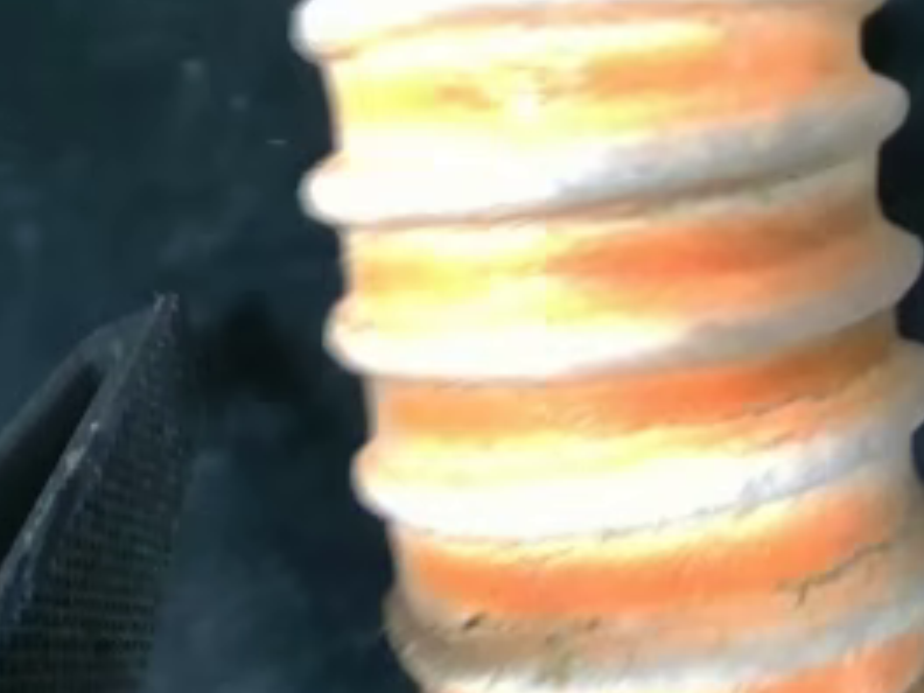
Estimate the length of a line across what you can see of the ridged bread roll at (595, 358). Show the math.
Actual span ≈ 5.3 cm
Opposite edges: (366, 389), (893, 320)
Apparent span = √((893 - 366)² + (389 - 320)²) = 531 px
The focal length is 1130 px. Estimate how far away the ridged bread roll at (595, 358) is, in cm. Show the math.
Depth = focal length × actual span / apparent span = 1130 × 5.3 / 531 = 11.3 cm
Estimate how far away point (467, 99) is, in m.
0.10
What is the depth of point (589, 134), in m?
0.10
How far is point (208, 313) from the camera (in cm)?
13.4
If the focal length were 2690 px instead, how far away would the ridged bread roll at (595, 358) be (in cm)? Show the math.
Depth = focal length × actual span / apparent span = 2690 × 5.3 / 531 = 26.8 cm
